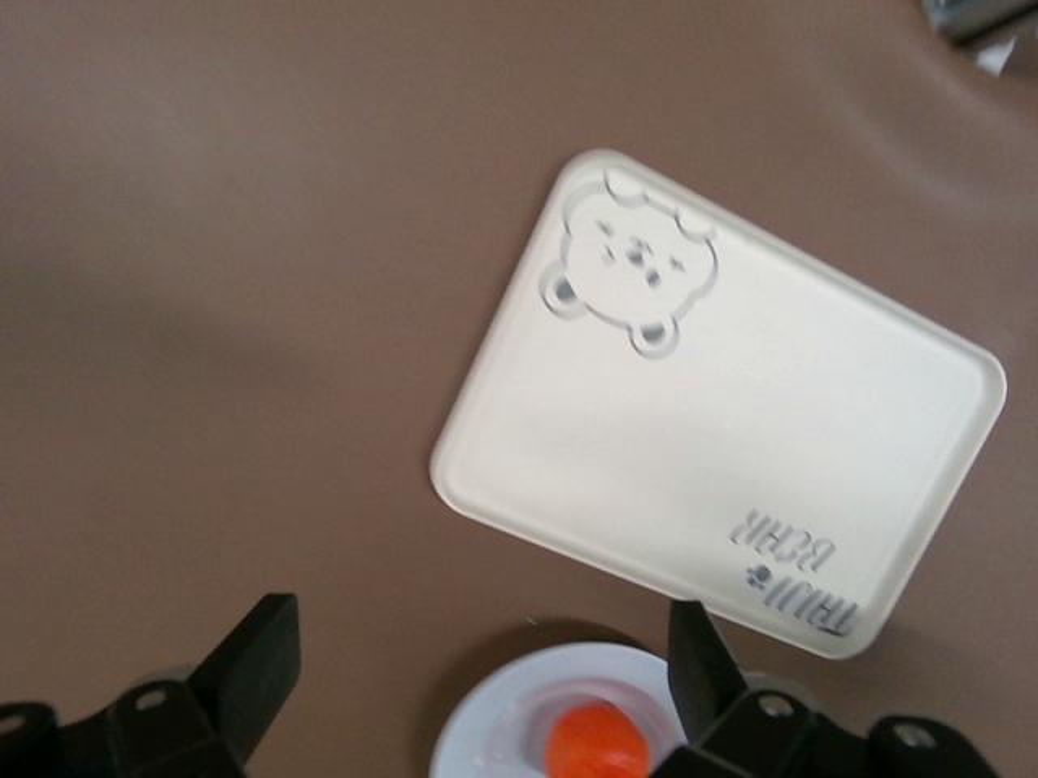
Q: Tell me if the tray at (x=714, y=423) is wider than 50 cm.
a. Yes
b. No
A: b
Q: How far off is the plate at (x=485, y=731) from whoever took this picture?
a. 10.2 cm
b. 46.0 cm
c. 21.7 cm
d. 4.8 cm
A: b
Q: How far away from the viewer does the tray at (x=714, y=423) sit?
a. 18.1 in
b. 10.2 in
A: a
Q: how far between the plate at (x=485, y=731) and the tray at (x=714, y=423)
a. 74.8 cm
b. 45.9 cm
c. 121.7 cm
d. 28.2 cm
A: d
